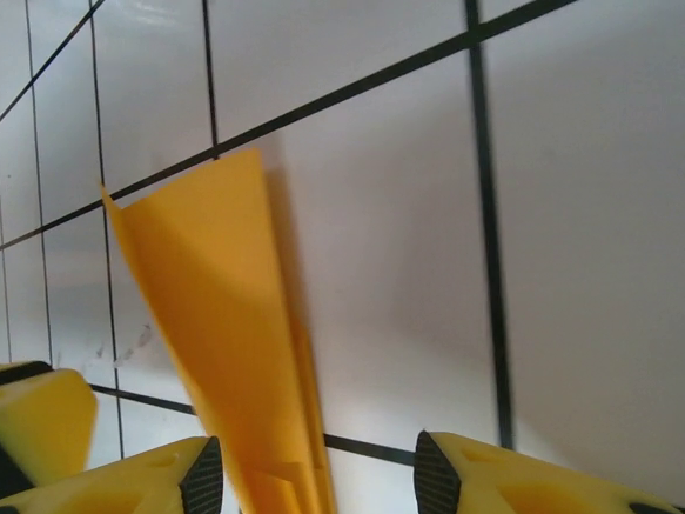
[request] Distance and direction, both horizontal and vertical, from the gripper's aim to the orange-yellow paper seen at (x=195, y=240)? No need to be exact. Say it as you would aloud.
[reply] Left: four centimetres and up: one centimetre
